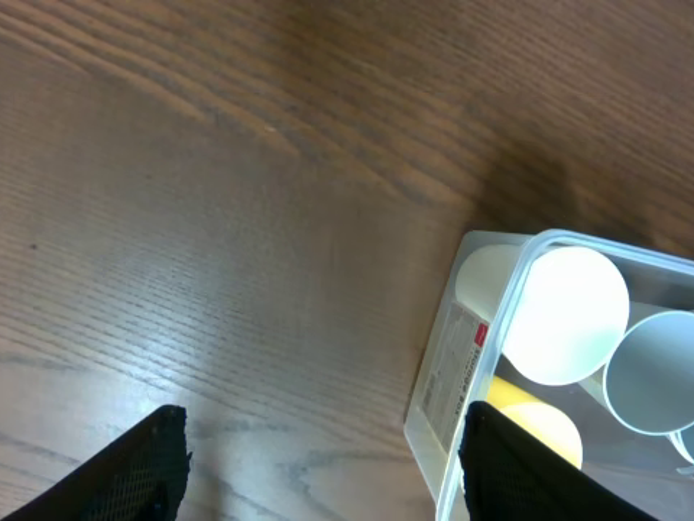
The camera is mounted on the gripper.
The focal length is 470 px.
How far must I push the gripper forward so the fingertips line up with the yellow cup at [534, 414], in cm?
13.2cm
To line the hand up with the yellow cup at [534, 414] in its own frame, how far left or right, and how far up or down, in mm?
right 127mm, then down 125mm
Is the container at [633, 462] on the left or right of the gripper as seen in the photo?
right
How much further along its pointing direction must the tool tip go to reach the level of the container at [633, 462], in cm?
20.7cm
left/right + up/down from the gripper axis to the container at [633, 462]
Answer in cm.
right 26.9cm, then down 25.2cm
